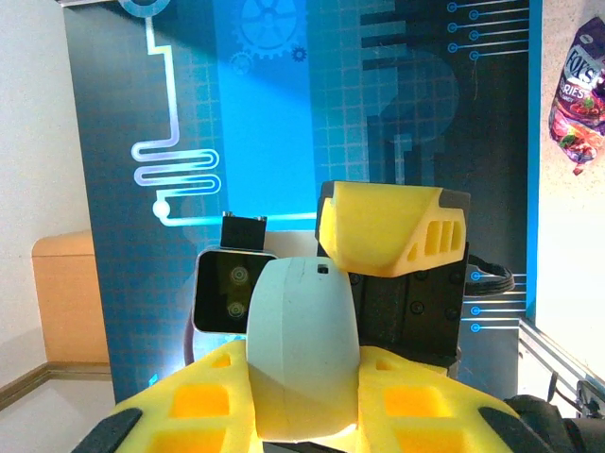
- pixel column 513, row 225 or pixel column 428, row 404 nearer to camera
Answer in a sentence.
- Pixel column 428, row 404 is closer to the camera.
- Pixel column 321, row 420 is it farther from camera than pixel column 24, row 364?
- no
- how far is it pixel column 480, row 387 to the charging case located at column 302, row 349
Answer in a sentence.
- The distance is about 0.844 meters.
- Of pixel column 358, row 189 and the charging case located at column 302, row 349, which is a longer way from the camera? Answer in a sentence.
- Pixel column 358, row 189 lies farther out.
- Is pixel column 480, row 387 nearer than 2 meters to the camera or not?
- yes
- How far is pixel column 137, row 104 from where the picture was taken? Answer in a sentence.
- Pixel column 137, row 104 sits about 0.798 meters away.
- Give me the direct distance from pixel column 137, row 104 to pixel column 358, row 189. Tell me briefly.
- Somewhere around 0.824 meters.
